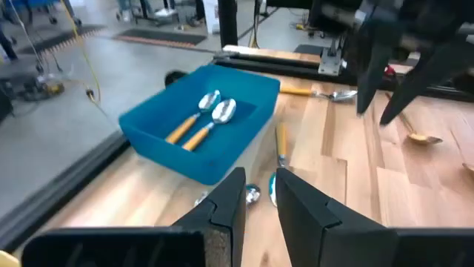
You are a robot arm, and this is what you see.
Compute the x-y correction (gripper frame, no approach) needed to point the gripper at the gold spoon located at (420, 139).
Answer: right by 297 mm and down by 89 mm
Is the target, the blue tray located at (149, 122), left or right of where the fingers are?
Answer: left
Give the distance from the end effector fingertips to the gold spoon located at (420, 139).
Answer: 419 mm
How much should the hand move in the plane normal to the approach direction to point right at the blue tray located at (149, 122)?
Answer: left by 173 mm and down by 70 mm
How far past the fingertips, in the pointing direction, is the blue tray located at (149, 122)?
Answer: 315 mm
